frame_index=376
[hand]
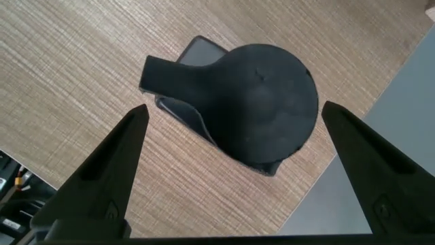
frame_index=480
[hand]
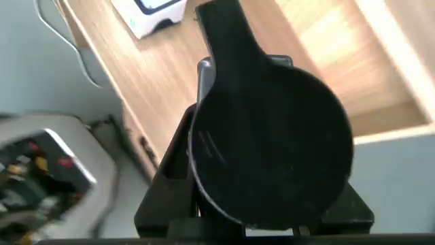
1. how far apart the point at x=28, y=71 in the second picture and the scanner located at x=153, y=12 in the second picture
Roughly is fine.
Approximately 88 cm.
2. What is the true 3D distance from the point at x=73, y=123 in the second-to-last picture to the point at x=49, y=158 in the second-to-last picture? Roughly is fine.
It comes to 3 cm.
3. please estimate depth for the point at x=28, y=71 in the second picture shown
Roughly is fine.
The camera is 95 cm from the point at x=28, y=71 in the second picture shown.
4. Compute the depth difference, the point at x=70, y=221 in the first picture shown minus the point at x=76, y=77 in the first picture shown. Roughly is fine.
Close to -12 cm.
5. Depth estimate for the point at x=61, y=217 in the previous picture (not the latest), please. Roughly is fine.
Maybe 6 cm.
